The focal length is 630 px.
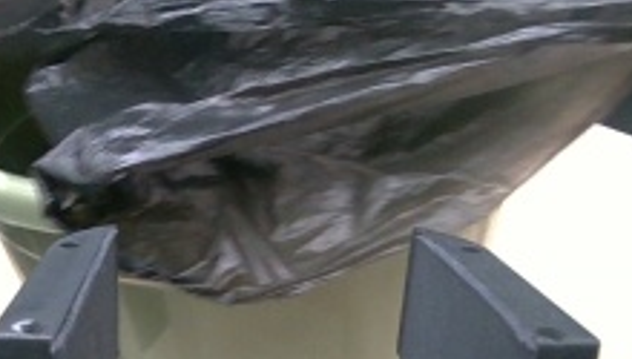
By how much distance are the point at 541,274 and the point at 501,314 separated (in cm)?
36.4

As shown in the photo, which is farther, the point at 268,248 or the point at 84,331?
the point at 268,248

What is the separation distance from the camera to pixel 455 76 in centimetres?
14.6

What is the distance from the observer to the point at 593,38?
14.9 cm

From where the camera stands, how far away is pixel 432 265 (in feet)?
0.32

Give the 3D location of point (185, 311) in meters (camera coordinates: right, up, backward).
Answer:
(-0.035, -0.036, -0.165)

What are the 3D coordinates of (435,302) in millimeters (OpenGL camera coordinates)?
(17, -18, -96)

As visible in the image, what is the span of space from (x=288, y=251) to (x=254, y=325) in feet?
0.11

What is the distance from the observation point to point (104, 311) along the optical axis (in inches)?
3.40

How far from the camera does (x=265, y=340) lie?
17.4 centimetres

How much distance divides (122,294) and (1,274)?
0.32 m

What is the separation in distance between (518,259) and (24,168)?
322 mm

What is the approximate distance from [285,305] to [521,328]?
99mm

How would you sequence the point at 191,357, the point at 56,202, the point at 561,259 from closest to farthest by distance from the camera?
the point at 56,202
the point at 191,357
the point at 561,259

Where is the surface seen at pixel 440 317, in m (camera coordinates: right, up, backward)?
(0.018, -0.020, -0.094)

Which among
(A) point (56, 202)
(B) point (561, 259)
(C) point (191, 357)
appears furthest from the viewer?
(B) point (561, 259)

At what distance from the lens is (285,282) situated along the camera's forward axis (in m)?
0.15

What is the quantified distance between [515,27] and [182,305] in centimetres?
10.4

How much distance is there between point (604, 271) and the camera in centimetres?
42.6

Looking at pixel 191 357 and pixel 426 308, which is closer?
pixel 426 308

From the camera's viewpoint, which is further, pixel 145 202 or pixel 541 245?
pixel 541 245

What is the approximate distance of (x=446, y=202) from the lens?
0.522 ft

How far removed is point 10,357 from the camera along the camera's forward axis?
0.06 meters
